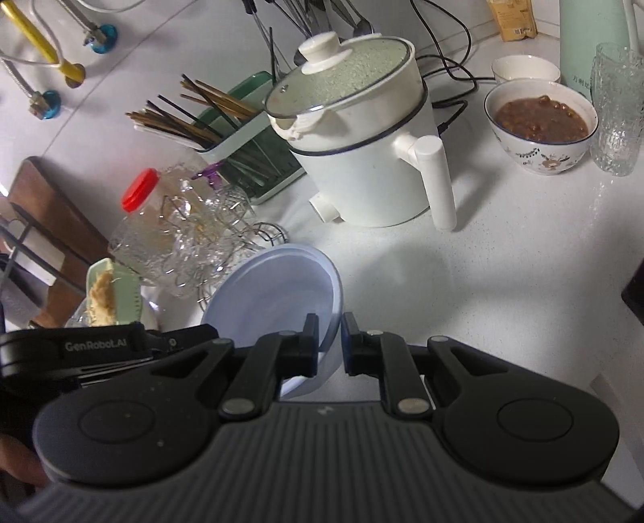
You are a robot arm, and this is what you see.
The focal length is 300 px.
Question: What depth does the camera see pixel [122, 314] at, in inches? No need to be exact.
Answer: The depth is 13 in.

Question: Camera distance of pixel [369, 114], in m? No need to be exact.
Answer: It's roughly 0.23 m from the lens.

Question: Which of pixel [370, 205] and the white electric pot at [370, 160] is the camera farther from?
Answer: The more distant is pixel [370, 205].

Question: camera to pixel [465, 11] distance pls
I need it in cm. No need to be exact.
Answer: Approximately 46 cm.

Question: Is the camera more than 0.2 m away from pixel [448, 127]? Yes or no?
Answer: yes

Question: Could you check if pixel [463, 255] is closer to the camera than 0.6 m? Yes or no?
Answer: yes

